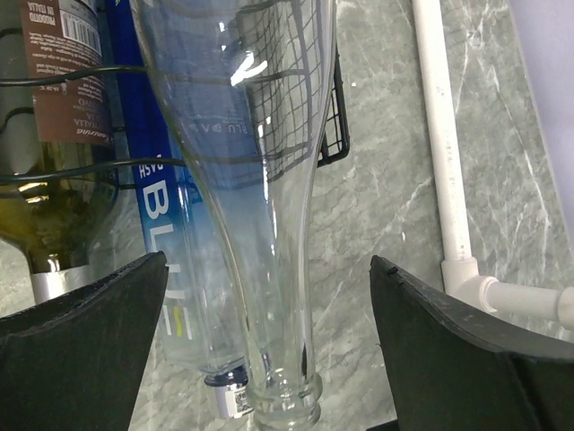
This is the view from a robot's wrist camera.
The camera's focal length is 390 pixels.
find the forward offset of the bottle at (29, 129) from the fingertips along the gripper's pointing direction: 68 mm
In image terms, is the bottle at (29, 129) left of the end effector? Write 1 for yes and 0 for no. 1
